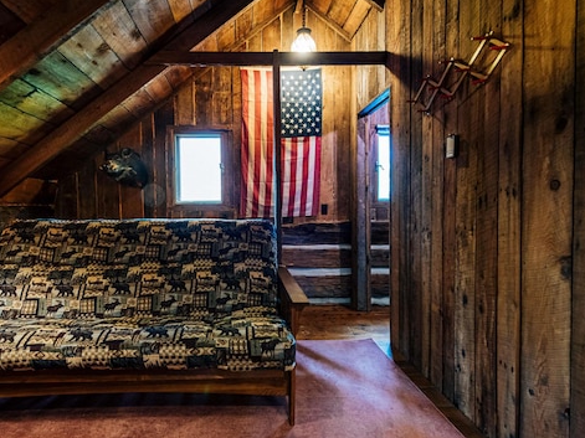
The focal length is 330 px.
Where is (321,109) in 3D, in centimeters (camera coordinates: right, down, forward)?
(29, -121, 377)

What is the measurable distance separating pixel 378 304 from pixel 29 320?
314cm

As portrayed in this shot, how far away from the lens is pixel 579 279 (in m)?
1.21

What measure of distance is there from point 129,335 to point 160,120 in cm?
285

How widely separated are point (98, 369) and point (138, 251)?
2.76ft

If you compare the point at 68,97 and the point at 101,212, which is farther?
the point at 101,212

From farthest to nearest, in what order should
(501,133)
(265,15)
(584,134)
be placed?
(265,15)
(501,133)
(584,134)

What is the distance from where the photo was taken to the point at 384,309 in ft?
12.0

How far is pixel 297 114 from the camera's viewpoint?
3.68 m

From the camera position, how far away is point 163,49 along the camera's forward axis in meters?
2.53

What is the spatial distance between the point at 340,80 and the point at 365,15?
731 millimetres

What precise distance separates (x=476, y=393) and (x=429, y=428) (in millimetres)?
280

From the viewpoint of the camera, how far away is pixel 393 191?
2590 millimetres

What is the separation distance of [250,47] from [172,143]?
4.56ft

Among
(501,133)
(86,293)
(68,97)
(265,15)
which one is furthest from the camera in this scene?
(265,15)

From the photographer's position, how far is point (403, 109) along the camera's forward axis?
8.03 feet

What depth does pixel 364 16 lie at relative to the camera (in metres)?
3.24

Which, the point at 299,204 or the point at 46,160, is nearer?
the point at 46,160

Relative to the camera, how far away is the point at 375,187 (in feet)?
13.5

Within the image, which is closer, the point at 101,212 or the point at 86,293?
the point at 86,293

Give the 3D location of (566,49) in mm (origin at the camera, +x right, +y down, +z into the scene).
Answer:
(912, -573, 1239)

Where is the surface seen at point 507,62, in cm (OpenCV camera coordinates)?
(88, -65, 150)

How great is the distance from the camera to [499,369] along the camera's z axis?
1.56 meters
